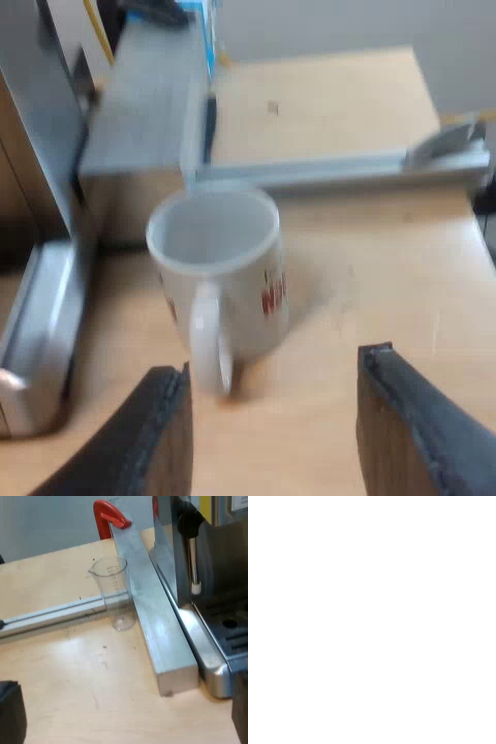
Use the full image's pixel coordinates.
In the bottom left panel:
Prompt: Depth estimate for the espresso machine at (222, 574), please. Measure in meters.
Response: Approx. 0.427 m.

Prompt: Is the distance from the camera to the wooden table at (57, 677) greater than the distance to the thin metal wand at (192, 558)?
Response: Yes.

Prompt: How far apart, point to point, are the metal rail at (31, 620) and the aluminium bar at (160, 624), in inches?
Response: Approx. 9.1 in.

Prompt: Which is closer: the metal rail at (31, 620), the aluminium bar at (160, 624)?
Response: The aluminium bar.

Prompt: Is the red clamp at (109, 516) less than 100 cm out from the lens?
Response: Yes.

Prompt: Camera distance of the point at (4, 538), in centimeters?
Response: Approx. 100.0 cm.

